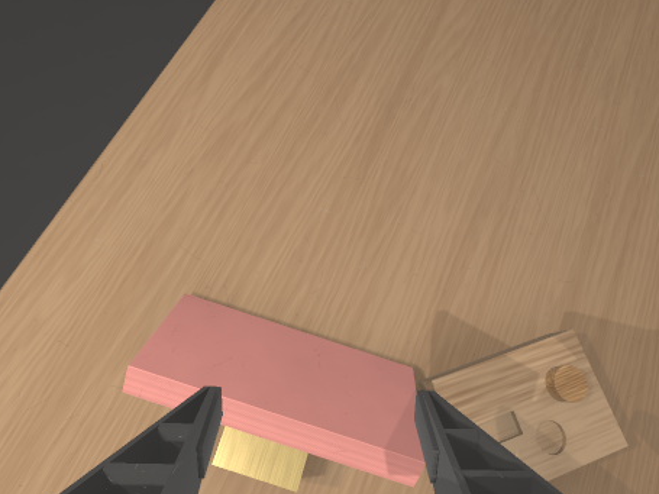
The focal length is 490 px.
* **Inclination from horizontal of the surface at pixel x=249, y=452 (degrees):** 0
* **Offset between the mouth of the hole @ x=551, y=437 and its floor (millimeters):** 4
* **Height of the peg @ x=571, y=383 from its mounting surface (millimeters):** 11
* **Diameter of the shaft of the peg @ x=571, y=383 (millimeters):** 23
